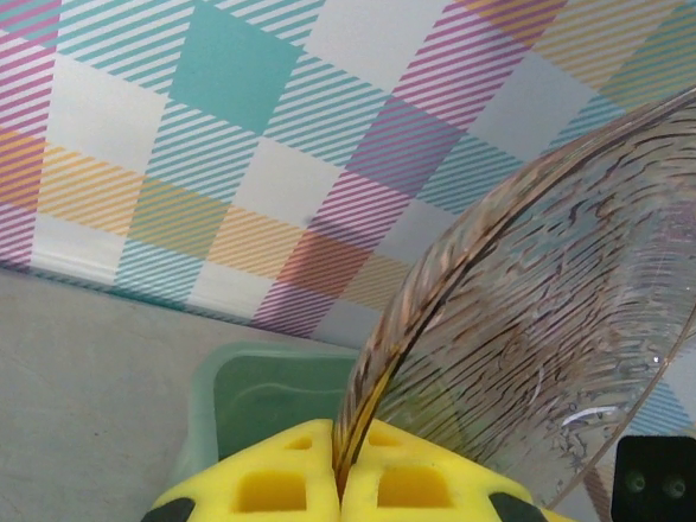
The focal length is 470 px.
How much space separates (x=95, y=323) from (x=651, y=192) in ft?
1.716

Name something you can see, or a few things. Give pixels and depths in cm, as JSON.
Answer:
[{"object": "raised plate", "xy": [555, 292], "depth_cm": 13.3}]

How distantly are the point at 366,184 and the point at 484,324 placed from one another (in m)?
0.379

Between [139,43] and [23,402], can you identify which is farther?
[23,402]

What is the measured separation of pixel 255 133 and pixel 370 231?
17.4 cm

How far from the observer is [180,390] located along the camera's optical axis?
19.50 inches

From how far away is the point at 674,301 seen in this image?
163mm

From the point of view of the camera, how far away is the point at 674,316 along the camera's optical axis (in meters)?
0.167

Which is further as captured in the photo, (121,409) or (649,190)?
(121,409)

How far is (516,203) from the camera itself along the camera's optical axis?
6.7 cm

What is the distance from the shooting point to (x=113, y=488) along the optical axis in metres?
0.401

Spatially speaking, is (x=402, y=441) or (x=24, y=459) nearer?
(x=402, y=441)

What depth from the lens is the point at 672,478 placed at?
0.633 ft

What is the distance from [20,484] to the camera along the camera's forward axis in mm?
370

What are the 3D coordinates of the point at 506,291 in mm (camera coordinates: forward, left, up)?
(119, -40, -8)

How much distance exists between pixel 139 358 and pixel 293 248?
207 millimetres

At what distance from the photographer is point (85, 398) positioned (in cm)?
44.1

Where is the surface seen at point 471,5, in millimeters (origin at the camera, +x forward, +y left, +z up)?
(376, -98, 204)
